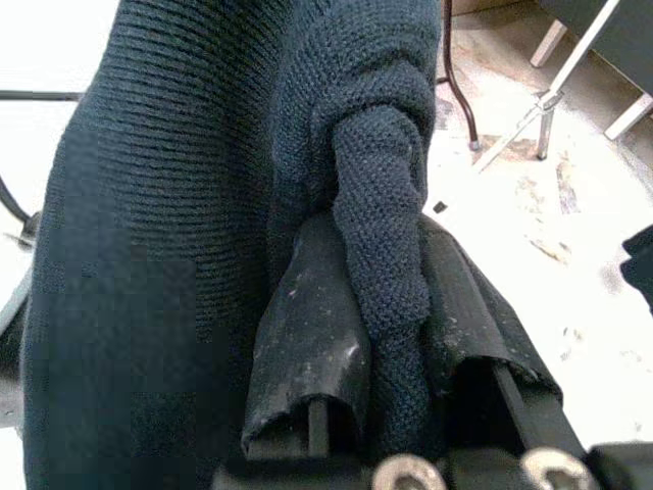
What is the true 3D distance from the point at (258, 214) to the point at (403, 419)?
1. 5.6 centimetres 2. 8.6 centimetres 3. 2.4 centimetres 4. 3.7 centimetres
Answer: 1
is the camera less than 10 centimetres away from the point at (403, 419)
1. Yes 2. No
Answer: 1
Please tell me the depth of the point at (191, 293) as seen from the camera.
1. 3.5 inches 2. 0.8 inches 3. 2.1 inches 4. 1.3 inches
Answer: 1
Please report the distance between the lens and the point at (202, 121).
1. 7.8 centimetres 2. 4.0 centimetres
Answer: 1
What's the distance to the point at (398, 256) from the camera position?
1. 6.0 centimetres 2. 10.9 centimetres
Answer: 1
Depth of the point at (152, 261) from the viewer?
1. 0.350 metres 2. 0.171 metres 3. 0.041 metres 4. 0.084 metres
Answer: 4
